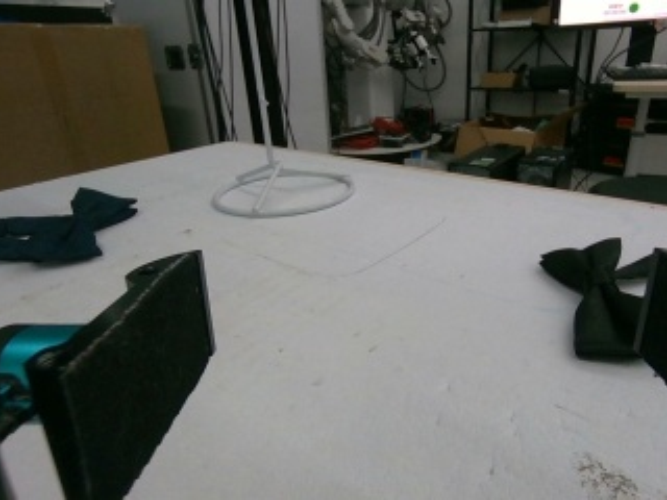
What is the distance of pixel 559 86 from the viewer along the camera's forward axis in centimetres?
261.0

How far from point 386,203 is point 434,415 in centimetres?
25.6

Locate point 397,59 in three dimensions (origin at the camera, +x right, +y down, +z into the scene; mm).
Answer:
(421, -1249, 2931)

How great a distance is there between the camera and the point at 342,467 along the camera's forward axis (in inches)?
6.10

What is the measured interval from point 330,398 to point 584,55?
3170mm

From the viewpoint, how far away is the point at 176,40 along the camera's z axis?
82.17 inches

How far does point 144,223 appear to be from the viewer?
406mm

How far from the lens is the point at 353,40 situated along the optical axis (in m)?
2.712

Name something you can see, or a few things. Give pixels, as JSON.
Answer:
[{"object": "black tie", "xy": [599, 290]}]

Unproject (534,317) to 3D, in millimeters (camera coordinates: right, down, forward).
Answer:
(103, 35, 222)

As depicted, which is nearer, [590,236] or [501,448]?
[501,448]

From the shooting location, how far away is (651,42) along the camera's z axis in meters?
1.403

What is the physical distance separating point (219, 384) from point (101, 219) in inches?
10.19

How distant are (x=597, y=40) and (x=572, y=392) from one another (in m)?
3.053

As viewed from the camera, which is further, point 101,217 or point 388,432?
point 101,217

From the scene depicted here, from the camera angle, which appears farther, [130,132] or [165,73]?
[165,73]

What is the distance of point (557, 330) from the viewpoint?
0.692 feet

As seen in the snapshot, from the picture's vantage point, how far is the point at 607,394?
170mm
